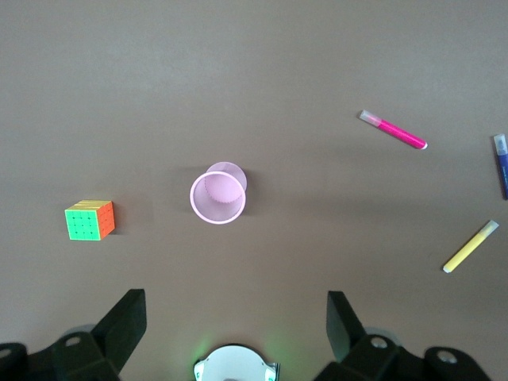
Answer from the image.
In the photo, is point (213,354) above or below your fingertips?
below
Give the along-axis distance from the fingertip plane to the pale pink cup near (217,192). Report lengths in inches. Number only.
17.0
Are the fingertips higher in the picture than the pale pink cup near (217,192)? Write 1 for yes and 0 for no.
0
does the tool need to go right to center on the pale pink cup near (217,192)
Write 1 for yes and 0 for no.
0
